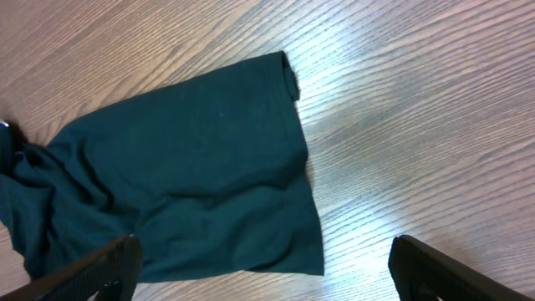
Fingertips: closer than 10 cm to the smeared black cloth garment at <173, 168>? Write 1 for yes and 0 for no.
0
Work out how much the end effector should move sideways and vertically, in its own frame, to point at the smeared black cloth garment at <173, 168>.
left by 13.8 cm, down by 12.1 cm
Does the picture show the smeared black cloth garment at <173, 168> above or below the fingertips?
above
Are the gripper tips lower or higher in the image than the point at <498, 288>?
higher
